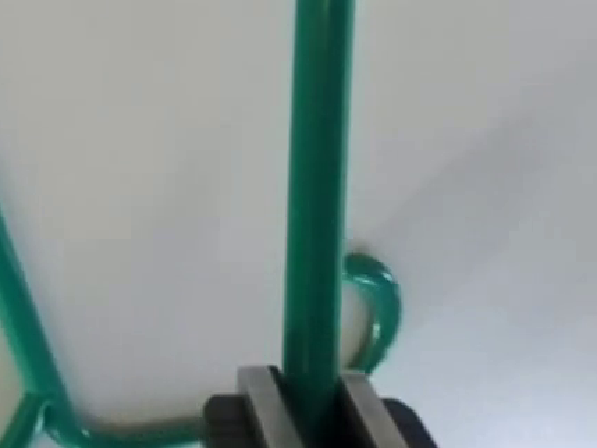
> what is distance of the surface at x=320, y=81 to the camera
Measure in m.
The camera is 0.16 meters from the surface at x=320, y=81.
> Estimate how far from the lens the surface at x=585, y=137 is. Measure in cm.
About 30 centimeters.
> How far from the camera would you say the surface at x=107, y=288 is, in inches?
Roughly 9 inches from the viewpoint.
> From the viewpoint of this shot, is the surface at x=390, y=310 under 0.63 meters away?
Yes
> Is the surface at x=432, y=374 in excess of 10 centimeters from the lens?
Yes
